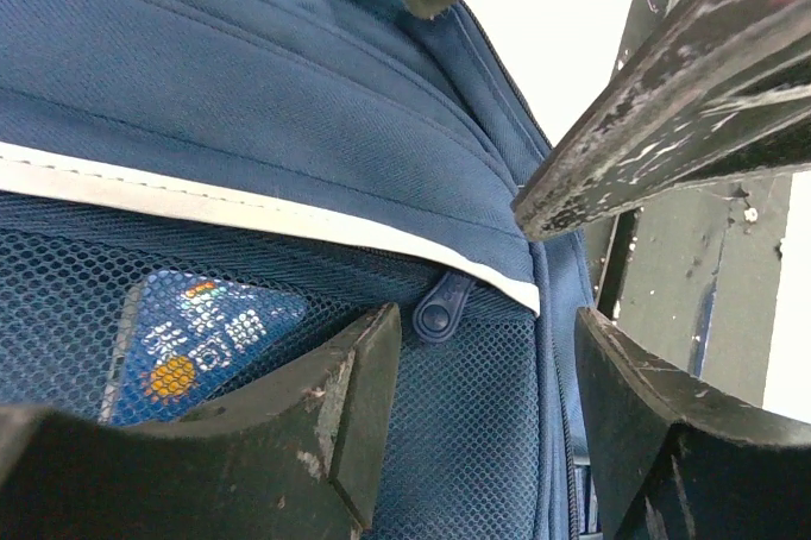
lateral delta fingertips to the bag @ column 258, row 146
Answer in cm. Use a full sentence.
Measured left/right from the fingertips, the bag sits 5.9 centimeters left.
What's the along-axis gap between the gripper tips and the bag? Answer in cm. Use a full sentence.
Along the gripper's pointing direction, the bag lies ahead of the fingertips by 2.7 centimeters.
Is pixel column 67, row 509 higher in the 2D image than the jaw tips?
No.
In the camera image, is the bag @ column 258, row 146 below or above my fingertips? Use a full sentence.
In the camera image, the bag @ column 258, row 146 is above the fingertips.
